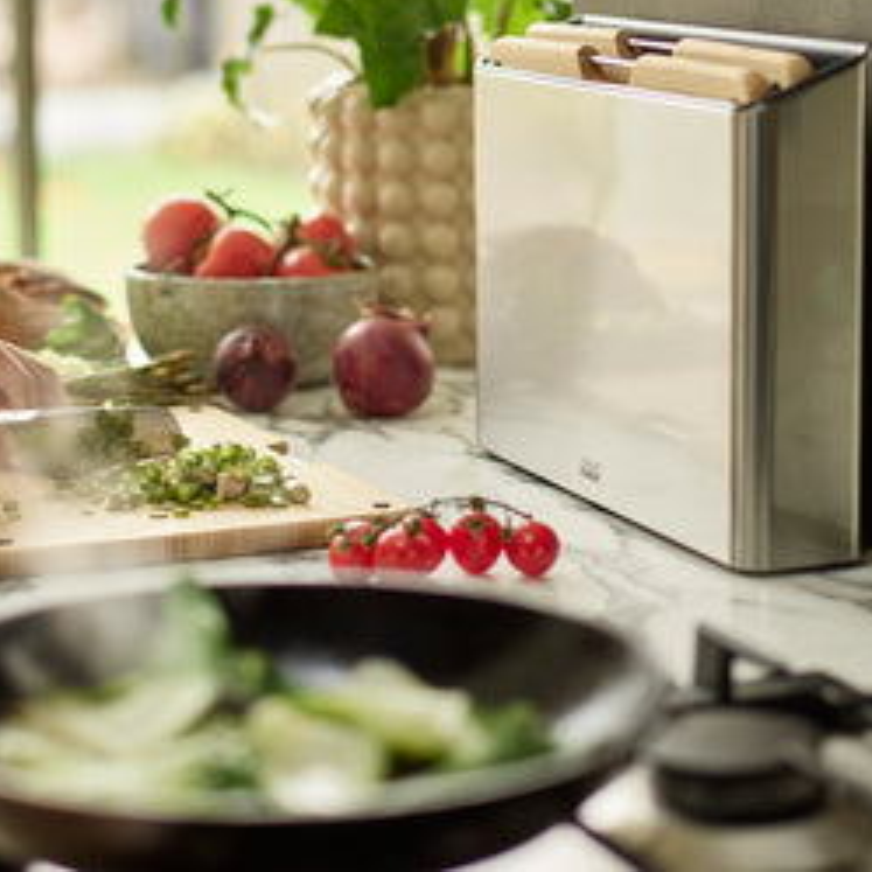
**Question:** Would the white textured vase be more than 300 cm from the camera in this shot? True or false?
**Answer:** False

**Question:** How far does the chopping board set seen at 138,534 lie from the point of view of this shot?
**Answer:** Approx. 151 cm

**Question:** The point at 607,103 or the point at 436,96: which one is farther away from the camera?
**Answer:** The point at 436,96

**Question:** How far does the knife lie from the point of view of this shot?
**Answer:** Approx. 160 cm

**Question:** Measure the chopping board set seen at 138,534 to the knife seen at 68,439, straight line.
**Answer:** Approx. 10 cm

**Question:** At what distance from the camera does the stainless steel chopping board holder appear?
**Answer:** Approx. 146 cm

